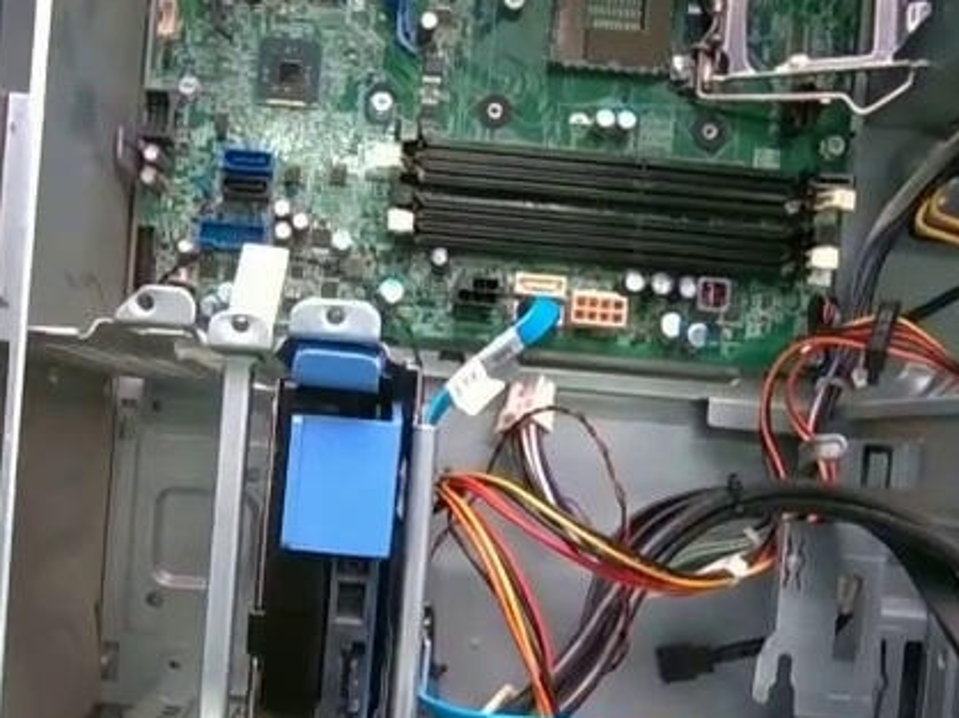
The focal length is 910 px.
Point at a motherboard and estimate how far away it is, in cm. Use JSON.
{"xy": [434, 97], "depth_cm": 31.1}
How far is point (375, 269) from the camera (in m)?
0.311
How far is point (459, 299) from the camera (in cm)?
30.4
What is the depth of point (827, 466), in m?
0.295
